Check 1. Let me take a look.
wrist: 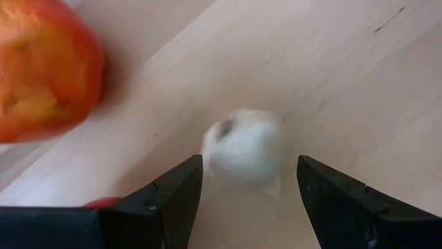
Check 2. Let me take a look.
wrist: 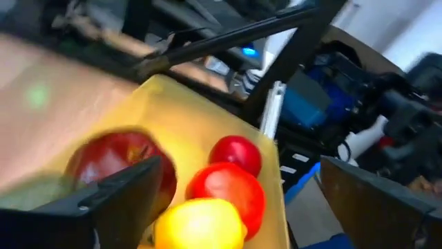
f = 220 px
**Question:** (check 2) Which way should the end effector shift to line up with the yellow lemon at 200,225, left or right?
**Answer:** left

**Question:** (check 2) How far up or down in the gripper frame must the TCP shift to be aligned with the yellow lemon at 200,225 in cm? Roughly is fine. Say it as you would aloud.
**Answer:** down six centimetres

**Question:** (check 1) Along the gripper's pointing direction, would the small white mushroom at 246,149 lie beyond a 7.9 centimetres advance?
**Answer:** no

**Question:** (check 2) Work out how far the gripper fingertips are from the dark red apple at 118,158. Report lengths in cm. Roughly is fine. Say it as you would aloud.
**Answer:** eight centimetres

